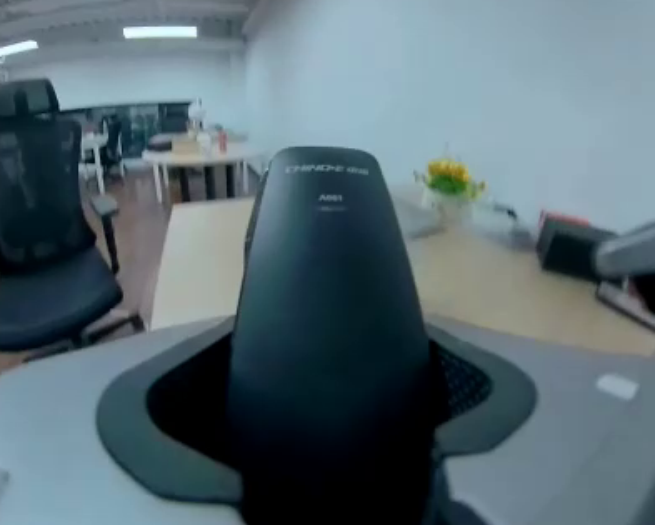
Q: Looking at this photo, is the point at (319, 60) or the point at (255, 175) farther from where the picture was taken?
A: point at (255, 175)
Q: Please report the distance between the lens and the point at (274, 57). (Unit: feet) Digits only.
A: 7.6
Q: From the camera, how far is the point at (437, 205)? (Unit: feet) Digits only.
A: 2.4
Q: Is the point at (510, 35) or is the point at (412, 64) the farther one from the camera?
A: point at (412, 64)
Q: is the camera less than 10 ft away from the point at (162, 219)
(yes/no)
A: Yes.
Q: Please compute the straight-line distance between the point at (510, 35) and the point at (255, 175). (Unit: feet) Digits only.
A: 12.7
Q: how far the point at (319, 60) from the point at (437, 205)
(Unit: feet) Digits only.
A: 5.4
